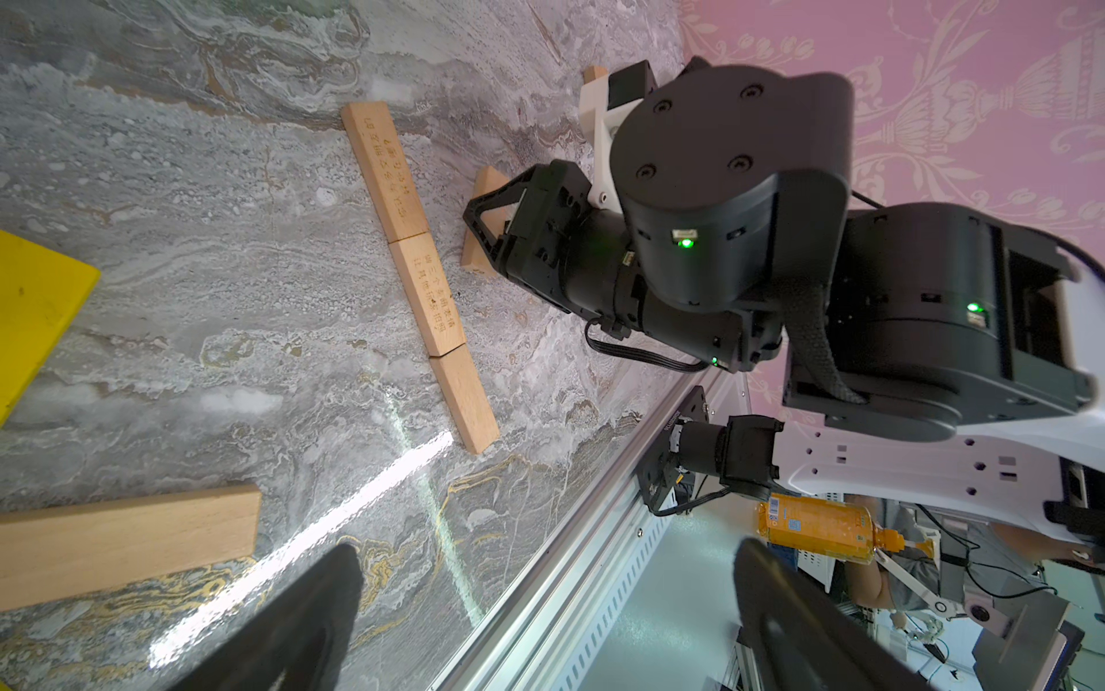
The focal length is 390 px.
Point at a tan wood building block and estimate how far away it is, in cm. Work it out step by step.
Position in the image: (113, 528)
Opposite edges: (124, 500), (134, 581)
Size in the image = sqrt((134 - 124)^2 + (581 - 500)^2) = 82 px
True size ≈ 3.2 cm
Distance = focal length * true size / size in the image = 390 * 3.2 / 82 = 15.2 cm
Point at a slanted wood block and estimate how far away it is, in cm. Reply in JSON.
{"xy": [416, 257], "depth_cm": 25.1}
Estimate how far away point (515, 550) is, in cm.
33.3
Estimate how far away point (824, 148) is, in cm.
10.0
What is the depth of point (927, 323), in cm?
13.4
